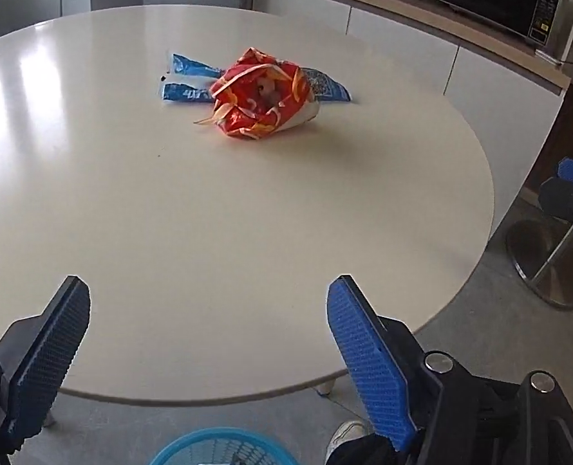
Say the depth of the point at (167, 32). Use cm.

53.3 centimeters or so.

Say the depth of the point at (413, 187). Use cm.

33.3 centimeters or so.

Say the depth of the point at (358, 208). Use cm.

29.9 centimeters or so.

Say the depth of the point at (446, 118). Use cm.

45.6 centimeters or so.

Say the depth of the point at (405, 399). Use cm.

7.6 centimeters or so.

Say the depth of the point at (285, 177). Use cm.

31.2 centimeters or so.

